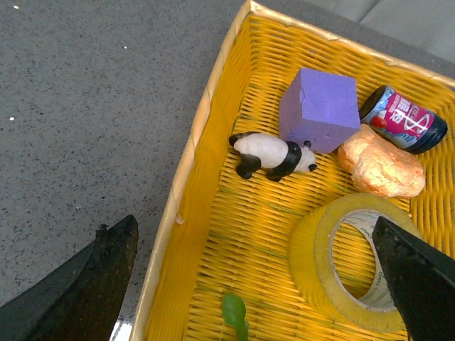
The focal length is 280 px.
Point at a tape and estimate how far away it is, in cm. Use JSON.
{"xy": [359, 310], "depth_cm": 21.4}
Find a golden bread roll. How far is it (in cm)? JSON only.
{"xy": [384, 170], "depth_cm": 26.7}
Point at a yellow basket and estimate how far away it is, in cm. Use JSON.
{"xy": [226, 227], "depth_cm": 26.4}
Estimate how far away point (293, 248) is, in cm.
26.0
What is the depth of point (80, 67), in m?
0.296
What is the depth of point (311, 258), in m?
0.227
